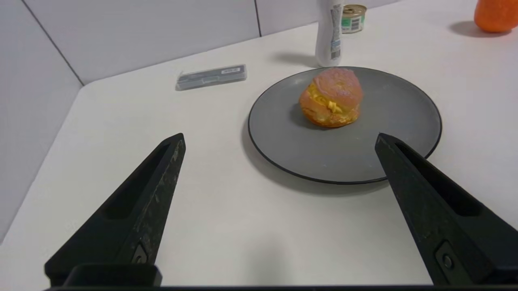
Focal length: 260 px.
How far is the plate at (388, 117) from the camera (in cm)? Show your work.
Real size ≈ 22.0 cm
Opposite edges: (247, 125), (441, 125)
Size in the image = 441 - 247 = 194 px
Depth = focal length · real size / size in the image = 260 · 22.0 / 194 = 29.5 cm
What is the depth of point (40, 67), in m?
0.439
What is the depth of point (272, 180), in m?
0.293
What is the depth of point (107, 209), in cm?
7.7
